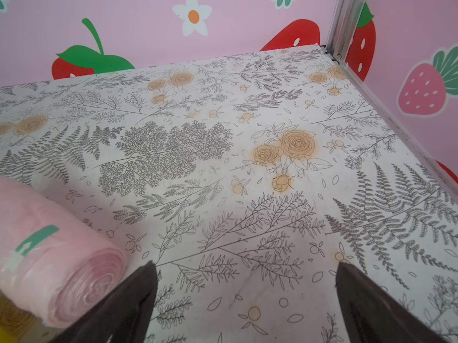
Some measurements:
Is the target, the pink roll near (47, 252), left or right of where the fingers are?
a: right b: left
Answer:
b
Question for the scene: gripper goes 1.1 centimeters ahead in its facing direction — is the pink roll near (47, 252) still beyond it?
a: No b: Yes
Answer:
b
